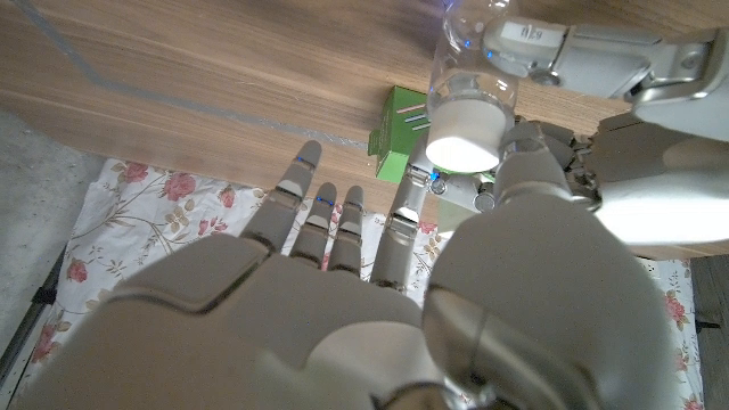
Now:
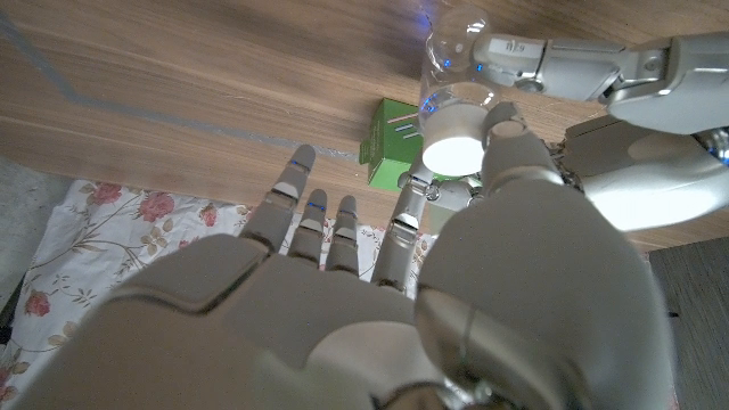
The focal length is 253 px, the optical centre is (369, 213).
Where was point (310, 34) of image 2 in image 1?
[316, 18]
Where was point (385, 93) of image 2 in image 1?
[396, 81]
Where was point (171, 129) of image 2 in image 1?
[188, 113]
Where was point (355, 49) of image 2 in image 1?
[364, 34]
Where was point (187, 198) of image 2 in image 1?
[207, 180]
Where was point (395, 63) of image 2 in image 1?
[407, 48]
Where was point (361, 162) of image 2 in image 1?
[369, 153]
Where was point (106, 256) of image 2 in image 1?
[134, 231]
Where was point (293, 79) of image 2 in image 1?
[301, 65]
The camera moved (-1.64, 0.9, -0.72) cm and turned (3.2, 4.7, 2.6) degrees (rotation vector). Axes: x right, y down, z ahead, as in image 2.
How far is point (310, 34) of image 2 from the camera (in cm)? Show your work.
Same point in image 1: (316, 18)
Lens distortion: small, but non-square pixels can throw off triangulation
Estimated depth: about 22.2 cm
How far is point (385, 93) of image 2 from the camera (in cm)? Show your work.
Same point in image 1: (396, 81)
Lens distortion: small, but non-square pixels can throw off triangulation
Estimated depth: about 27.5 cm
